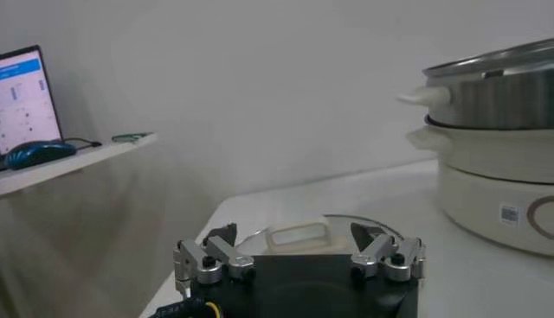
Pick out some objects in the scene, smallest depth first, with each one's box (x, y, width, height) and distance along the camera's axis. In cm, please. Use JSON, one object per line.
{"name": "white electric steamer pot", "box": [398, 39, 156, 217], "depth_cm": 30.3}
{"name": "blue computer mouse", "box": [4, 141, 73, 28], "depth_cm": 46.2}
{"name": "laptop", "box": [0, 46, 62, 116], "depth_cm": 68.0}

